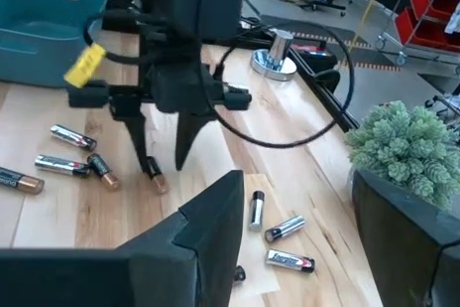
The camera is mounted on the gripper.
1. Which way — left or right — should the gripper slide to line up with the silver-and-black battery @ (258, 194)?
Left
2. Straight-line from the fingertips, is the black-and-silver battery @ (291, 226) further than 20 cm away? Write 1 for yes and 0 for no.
1
